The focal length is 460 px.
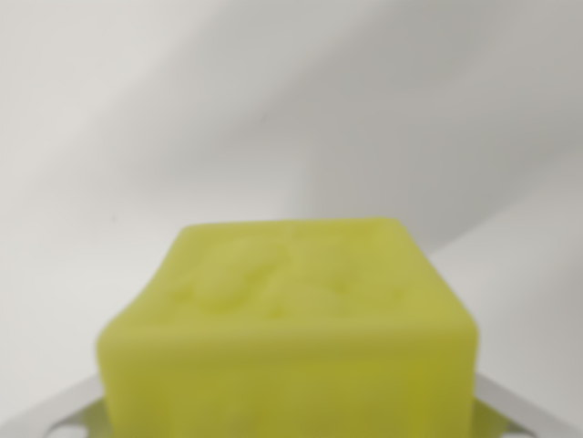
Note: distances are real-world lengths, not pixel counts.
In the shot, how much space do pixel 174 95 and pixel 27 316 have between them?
0.112 m

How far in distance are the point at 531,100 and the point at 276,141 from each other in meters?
0.092

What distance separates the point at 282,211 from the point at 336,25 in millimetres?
69

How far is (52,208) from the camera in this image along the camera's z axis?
0.590ft

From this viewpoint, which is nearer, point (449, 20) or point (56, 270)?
point (449, 20)

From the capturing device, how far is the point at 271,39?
161 millimetres

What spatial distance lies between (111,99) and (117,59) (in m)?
0.014

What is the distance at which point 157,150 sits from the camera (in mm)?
173

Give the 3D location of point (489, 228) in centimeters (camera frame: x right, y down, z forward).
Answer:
(7.4, 0.3, 18.0)

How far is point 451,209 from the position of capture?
7.00 inches

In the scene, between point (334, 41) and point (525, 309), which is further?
point (525, 309)

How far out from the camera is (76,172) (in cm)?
17.6

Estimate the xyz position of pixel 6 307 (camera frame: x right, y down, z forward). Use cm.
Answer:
(-12.1, 3.6, 19.3)

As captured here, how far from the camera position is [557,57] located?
0.529 feet

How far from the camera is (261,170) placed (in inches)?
6.86

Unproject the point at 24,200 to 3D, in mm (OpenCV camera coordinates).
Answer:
(-106, -8, 179)

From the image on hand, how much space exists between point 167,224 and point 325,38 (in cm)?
9.1

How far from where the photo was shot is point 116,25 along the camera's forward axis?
160 mm

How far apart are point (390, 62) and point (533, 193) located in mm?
74

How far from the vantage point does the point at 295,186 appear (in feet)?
0.577
